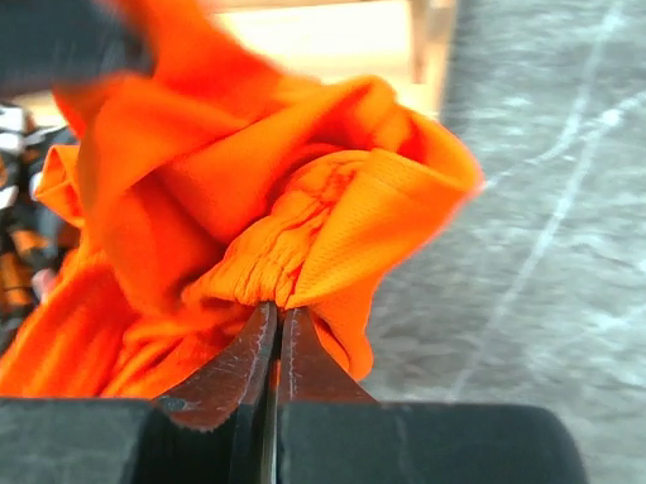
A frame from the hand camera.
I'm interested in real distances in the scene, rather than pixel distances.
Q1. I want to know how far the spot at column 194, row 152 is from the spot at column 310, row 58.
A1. around 423 millimetres

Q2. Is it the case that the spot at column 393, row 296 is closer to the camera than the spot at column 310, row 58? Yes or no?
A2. yes

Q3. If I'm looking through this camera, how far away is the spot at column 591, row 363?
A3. around 344 millimetres

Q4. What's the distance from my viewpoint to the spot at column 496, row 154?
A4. around 441 millimetres

